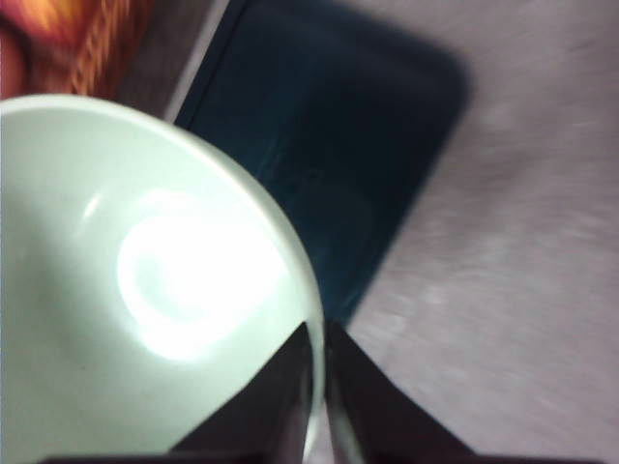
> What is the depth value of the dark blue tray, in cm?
26.8 centimetres
